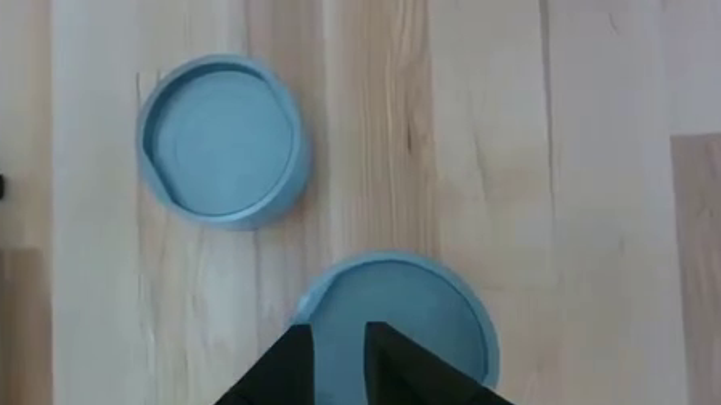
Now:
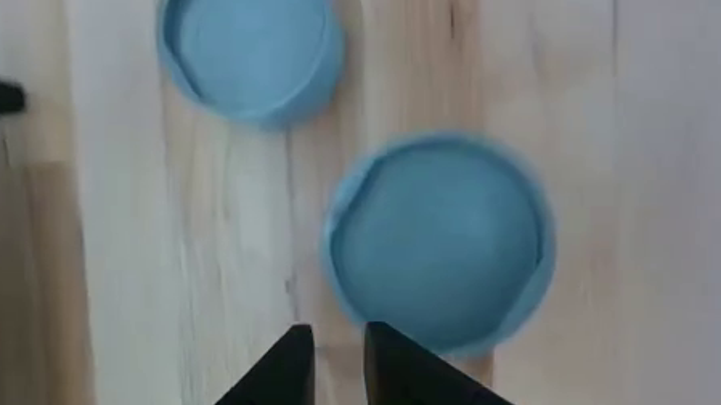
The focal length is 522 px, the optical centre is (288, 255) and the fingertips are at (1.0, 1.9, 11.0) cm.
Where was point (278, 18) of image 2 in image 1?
[250, 135]
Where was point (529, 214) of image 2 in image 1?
[475, 329]
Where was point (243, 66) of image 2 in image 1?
[216, 177]
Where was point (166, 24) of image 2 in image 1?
[145, 131]
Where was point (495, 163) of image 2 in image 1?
[444, 279]
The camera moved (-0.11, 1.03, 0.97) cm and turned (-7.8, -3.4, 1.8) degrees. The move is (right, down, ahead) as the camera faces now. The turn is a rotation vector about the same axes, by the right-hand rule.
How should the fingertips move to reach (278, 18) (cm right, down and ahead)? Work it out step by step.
In image 1: (250, 135)
Lens distortion: small
With the camera's turn undone = (250, 135) rotated by (7.8, 3.4, -1.8) degrees = (275, 59)
Parallax in y = 59 - 18 = 41 px
Pixels from centre = 59 - 255 = -196 px
Depth = (focal length * move down - pixels from centre * move ahead) / parallax = (522 * 1.03 - (-196) * 0.97) / 41 = (537.66 - (-190.12)) / 41 = 727.78 / 41 = 17.8 cm
Right of the camera = (x - centre x) * depth / focal length = (278 - 288) * 17.8 / 522 = -0.3 cm
Down from the camera = (y - centre y) * depth / focal length = (18 - 255) * 17.8 / 522 = -8.1 cm
From the fingertips = (right, down, depth) - fingertips = (-0.3, -8.1, 17.8) - (1.0, 1.9, 11.0) = (-1.3, -10.0, 6.8) cm
If I closed now, would that point be between the fingertips? no
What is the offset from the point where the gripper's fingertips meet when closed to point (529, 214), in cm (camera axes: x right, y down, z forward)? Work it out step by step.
In image 1: (475, 329)
Lens distortion: small
With the camera's turn undone = (475, 329) rotated by (7.8, 3.4, -1.8) degrees = (510, 252)
Parallax in y = 252 - 214 = 38 px
Pixels from centre = 252 - 255 = -3 px
Depth = (focal length * move down - pixels from centre * move ahead) / parallax = (522 * 1.03 - (-3) * 0.97) / 38 = (537.66 - (-2.91)) / 38 = 540.57 / 38 = 14.2 cm
Right of the camera = (x - centre x) * depth / focal length = (529 - 288) * 14.2 / 522 = 6.6 cm
Down from the camera = (y - centre y) * depth / focal length = (214 - 255) * 14.2 / 522 = -1.1 cm
From the fingertips = (right, down, depth) - fingertips = (6.6, -1.1, 14.2) - (1.0, 1.9, 11.0) = (5.6, -3.0, 3.2) cm
If I closed now, would that point be between the fingertips? no
